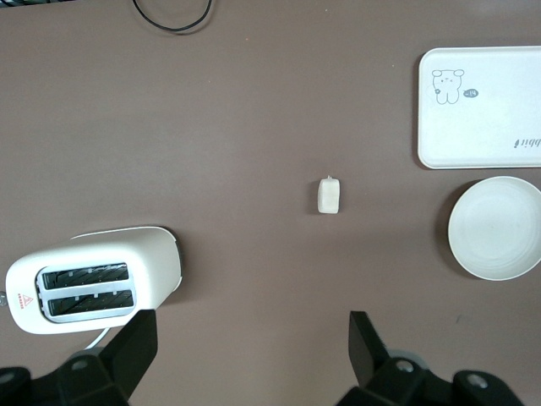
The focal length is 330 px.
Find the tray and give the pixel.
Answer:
[482,106]

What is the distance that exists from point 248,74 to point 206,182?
0.715 ft

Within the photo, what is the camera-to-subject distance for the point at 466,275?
0.647m

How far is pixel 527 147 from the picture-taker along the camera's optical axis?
621 millimetres

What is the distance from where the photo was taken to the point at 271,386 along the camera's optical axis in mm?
664

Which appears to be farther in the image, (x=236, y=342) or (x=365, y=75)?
(x=236, y=342)

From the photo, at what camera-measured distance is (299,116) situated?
618 mm

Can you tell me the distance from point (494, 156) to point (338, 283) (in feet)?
1.264

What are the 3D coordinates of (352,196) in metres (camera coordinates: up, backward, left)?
(0.019, -0.632, -0.152)

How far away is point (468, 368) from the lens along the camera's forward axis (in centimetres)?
66.3

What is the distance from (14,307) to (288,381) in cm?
49.9

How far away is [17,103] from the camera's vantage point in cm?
61.3

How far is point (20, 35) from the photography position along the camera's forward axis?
0.602 metres

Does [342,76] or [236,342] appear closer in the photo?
[342,76]

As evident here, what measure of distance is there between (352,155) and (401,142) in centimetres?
9.5

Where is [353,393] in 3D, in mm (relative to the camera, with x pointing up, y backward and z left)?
(-49, -85, -21)

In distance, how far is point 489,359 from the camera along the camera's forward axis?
661 mm

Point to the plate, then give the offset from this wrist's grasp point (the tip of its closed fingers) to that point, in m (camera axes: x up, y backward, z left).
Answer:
[495,229], offset (0.017, -0.471, -0.446)
